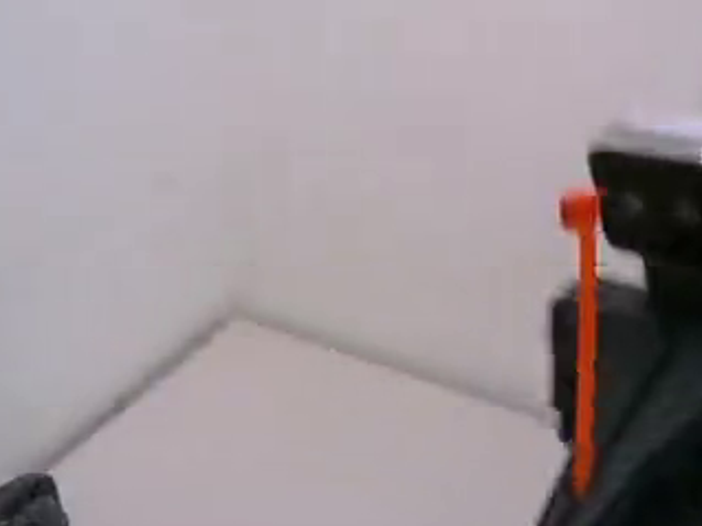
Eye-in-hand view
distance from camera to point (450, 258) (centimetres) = 99.3
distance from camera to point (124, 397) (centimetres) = 90.4
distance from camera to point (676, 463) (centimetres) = 22.5
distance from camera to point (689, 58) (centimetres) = 81.9
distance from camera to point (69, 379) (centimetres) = 80.3
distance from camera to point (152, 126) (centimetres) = 79.9
